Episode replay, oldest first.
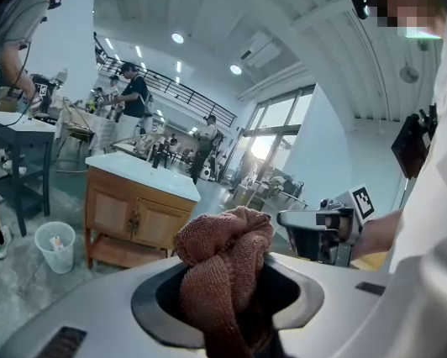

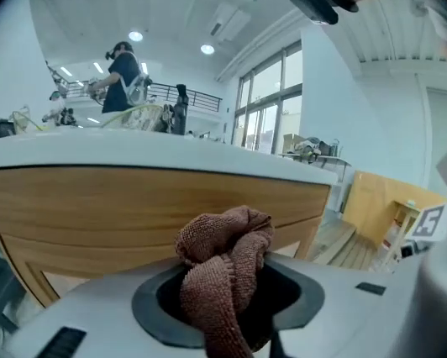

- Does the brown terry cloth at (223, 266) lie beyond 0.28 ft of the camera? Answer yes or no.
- No
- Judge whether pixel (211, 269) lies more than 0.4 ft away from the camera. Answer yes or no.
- No
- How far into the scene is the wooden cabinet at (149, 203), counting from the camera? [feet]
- About 0.3 ft
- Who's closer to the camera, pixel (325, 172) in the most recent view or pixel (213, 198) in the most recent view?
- Pixel (213, 198) in the most recent view
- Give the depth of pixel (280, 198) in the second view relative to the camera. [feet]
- About 0.5 ft
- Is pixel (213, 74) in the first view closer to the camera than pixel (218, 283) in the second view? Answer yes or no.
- No
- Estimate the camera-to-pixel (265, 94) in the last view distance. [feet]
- About 11.8 ft
